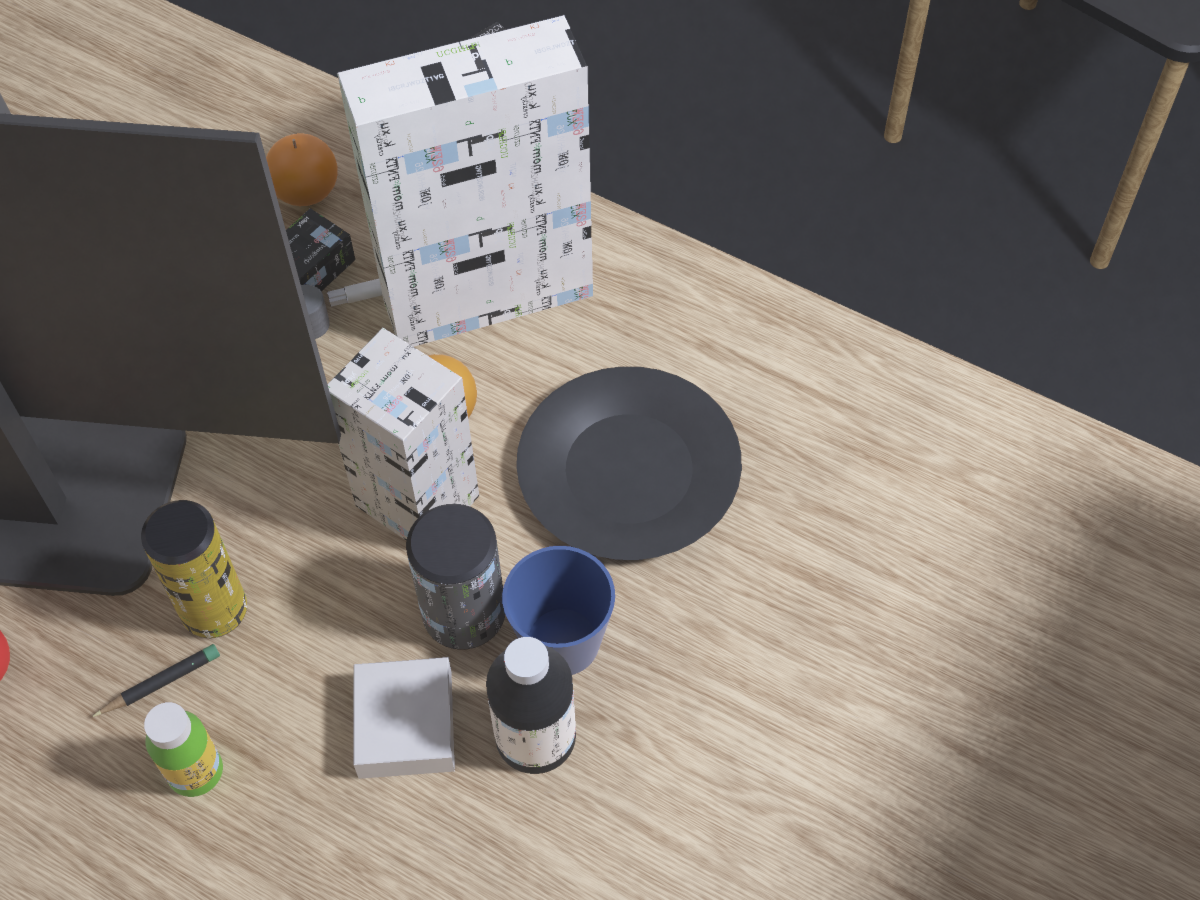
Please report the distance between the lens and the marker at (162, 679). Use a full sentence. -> From the lens, the marker at (162, 679) is about 4.3 feet away.
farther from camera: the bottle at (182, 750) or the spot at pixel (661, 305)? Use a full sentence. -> Of the bottle at (182, 750) and the spot at pixel (661, 305), the more distant from the viewpoint is the spot at pixel (661, 305).
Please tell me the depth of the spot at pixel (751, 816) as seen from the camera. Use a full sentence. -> The estimated depth of the spot at pixel (751, 816) from the camera is 4.1 feet.
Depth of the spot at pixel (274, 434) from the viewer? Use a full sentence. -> The estimated depth of the spot at pixel (274, 434) from the camera is 4.1 feet.
